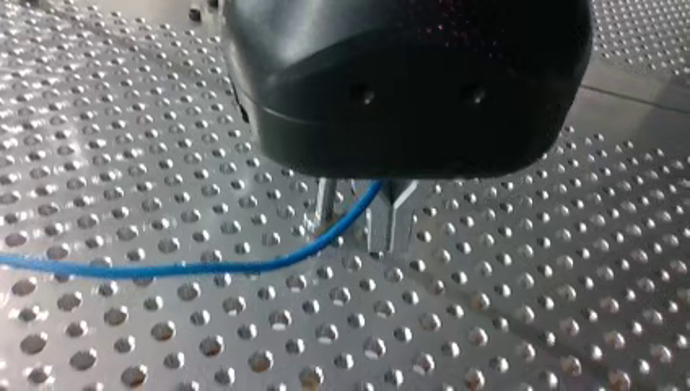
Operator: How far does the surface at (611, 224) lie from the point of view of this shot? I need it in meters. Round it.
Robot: 0.27
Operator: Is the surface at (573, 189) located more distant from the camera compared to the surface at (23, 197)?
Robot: yes
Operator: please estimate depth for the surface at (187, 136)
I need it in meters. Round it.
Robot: 0.28
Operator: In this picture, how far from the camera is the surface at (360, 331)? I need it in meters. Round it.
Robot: 0.20
